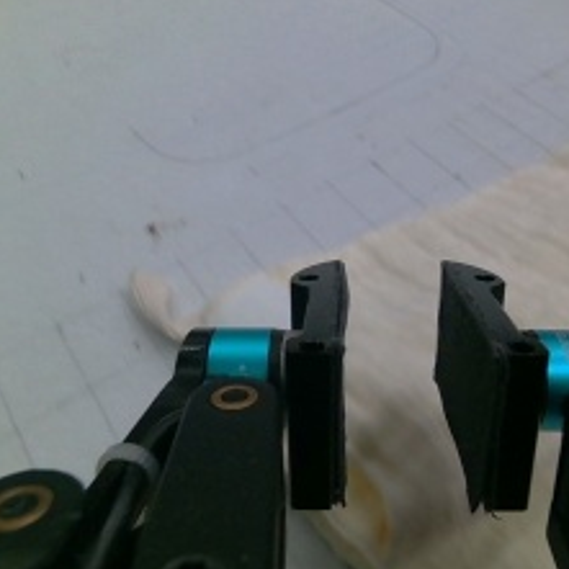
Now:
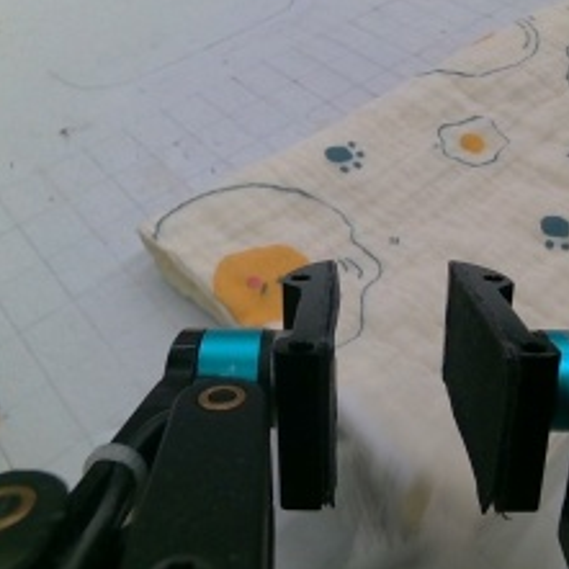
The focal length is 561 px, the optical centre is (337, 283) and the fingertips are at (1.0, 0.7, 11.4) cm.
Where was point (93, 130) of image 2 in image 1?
[192, 229]
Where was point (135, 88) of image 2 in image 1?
[244, 167]
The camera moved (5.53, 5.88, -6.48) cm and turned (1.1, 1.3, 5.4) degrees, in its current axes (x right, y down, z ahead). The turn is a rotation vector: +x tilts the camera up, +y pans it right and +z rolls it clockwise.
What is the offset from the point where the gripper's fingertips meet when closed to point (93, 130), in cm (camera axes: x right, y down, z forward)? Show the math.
In image 1: (192, 229)
Lens distortion: small
Corrected for the turn = (192, 229) rotated by (-1.1, -1.3, -5.4) degrees = (175, 254)
Parallax in y = 254 - 130 = 124 px
Pixels from centre = 254 - 283 = -29 px
Depth = (focal length * move down - pixels from centre * move ahead) / parallax = (561 * 5.88 - (-29) * (-6.48)) / 124 = (3298.68 - 187.92) / 124 = 3110.76 / 124 = 25.1 cm
Right of the camera = (x - centre x) * depth / focal length = (93 - 337) * 25.1 / 561 = -10.9 cm
Down from the camera = (y - centre y) * depth / focal length = (130 - 283) * 25.1 / 561 = -6.8 cm
Offset = (right, down, depth) - fingertips = (-10.9, -6.8, 25.1) - (1.0, 0.7, 11.4) = (-11.9, -7.5, 13.7) cm
Would the fingertips close on that exact spot? no
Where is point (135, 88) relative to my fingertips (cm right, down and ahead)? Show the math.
In image 1: (244, 167)
Lens distortion: small
Corrected for the turn = (244, 167) rotated by (-1.1, -1.3, -5.4) degrees = (221, 188)
Parallax in y = 188 - 88 = 100 px
Pixels from centre = 188 - 283 = -95 px
Depth = (focal length * move down - pixels from centre * move ahead) / parallax = (561 * 5.88 - (-95) * (-6.48)) / 100 = (3298.68 - 615.6) / 100 = 2683.08 / 100 = 26.8 cm
Right of the camera ~ -9.8 cm
Down from the camera ~ -9.4 cm
Offset = (right, down, depth) - fingertips = (-9.8, -9.4, 26.8) - (1.0, 0.7, 11.4) = (-10.8, -10.1, 15.4) cm
Would the fingertips close on that exact spot? no
